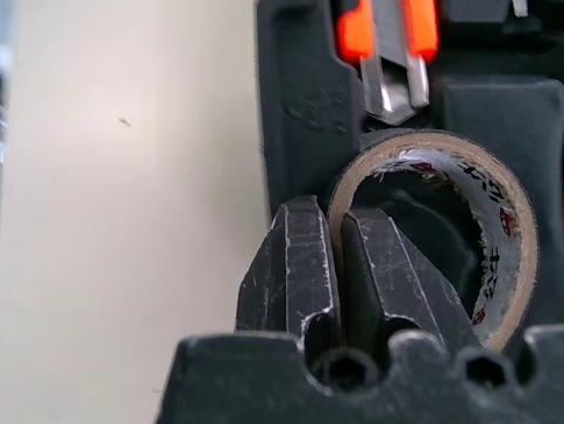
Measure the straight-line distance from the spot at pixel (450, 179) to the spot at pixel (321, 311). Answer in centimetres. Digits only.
6.4
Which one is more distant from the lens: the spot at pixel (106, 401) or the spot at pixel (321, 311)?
spot at pixel (106, 401)
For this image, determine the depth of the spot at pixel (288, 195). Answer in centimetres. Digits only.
11.3
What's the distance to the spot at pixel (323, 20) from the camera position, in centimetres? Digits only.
12.3
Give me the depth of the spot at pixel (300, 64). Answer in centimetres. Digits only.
12.0
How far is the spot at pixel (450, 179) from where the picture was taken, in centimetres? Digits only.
11.1
